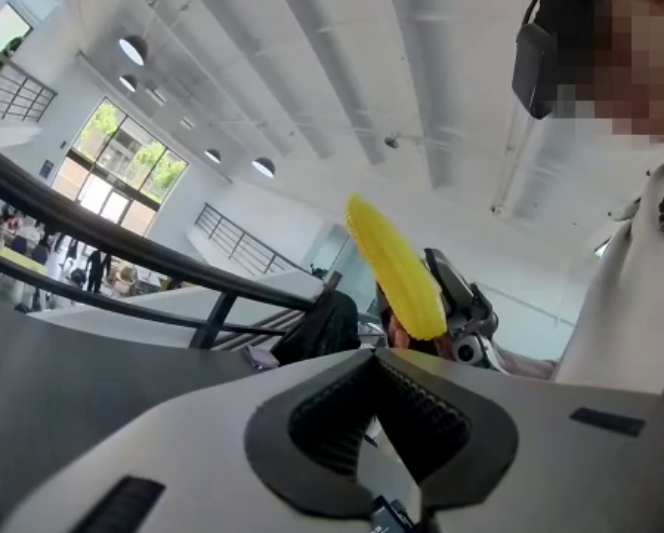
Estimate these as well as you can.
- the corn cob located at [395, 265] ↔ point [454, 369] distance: 4.5 in
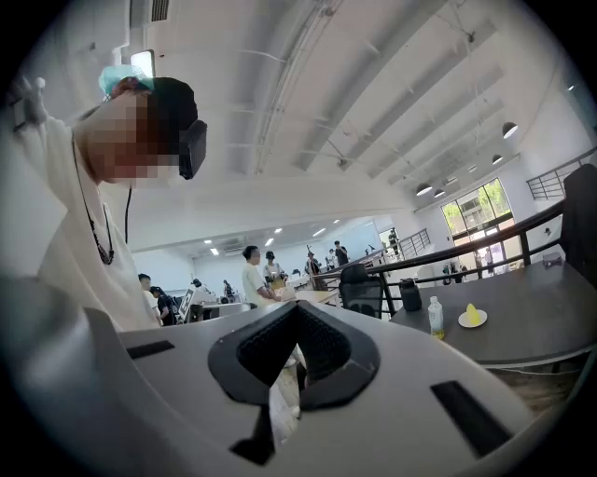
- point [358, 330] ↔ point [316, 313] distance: 1.3 in
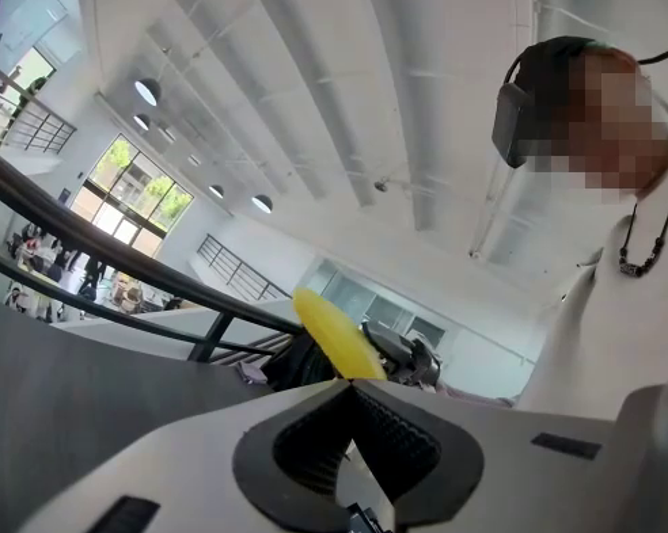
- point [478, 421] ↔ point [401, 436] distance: 1.2 in
